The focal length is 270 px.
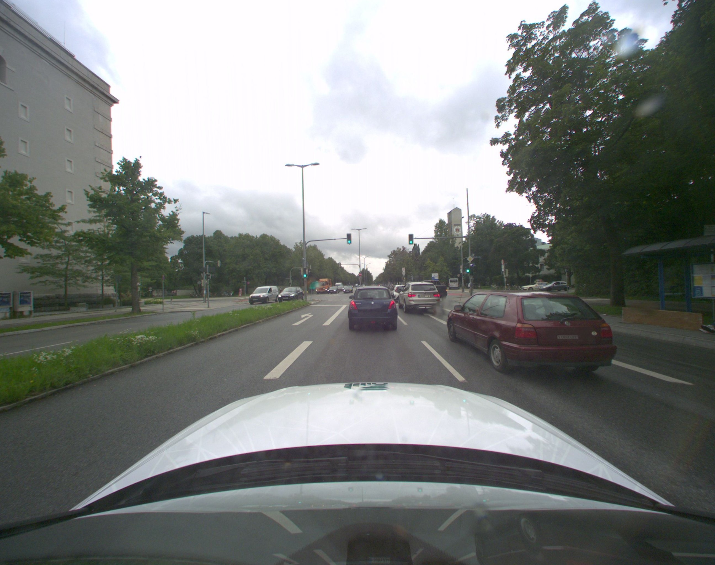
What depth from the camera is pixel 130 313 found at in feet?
62.5

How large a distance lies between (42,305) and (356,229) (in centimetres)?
4238

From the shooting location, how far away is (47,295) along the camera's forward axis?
22284 mm

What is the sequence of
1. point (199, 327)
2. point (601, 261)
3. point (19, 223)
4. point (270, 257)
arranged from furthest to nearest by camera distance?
point (270, 257) > point (601, 261) > point (19, 223) > point (199, 327)

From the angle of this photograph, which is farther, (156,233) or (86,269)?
(86,269)

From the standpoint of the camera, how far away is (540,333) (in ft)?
13.0

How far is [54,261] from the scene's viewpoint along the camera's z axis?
20.5m

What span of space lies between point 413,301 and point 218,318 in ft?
28.3

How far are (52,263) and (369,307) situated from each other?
99.4 feet

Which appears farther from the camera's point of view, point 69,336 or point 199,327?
point 69,336

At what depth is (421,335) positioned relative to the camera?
785 centimetres

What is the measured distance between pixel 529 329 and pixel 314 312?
12.4m

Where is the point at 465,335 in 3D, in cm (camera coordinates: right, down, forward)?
(236, 124, 613)

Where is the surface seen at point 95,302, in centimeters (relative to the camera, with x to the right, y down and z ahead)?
(-2544, 206, 2553)

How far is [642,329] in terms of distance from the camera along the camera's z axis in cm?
770

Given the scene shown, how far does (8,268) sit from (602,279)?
43550mm

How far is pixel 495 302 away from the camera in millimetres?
5548

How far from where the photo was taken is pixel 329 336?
7.97 meters

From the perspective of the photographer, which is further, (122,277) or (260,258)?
(260,258)

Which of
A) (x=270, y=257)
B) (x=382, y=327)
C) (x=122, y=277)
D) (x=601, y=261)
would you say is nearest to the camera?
(x=382, y=327)

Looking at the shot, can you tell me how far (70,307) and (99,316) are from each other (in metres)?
8.96

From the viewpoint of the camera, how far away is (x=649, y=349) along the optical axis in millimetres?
5969

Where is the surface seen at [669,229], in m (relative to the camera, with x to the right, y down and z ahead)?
(19.17, -3.16, 16.71)
